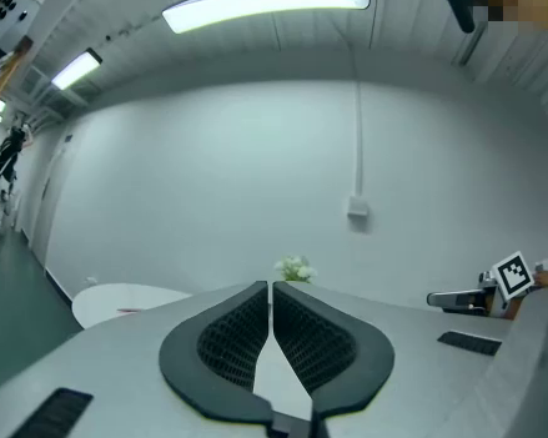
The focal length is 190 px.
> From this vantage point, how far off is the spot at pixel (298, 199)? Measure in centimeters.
94.4 cm
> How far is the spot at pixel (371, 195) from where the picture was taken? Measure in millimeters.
872 mm
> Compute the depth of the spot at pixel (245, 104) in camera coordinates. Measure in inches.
43.5 in
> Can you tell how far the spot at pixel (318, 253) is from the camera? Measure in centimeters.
88.6 cm
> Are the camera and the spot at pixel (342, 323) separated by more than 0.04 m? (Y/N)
Y
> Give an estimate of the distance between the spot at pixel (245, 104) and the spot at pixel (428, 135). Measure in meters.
1.158 m
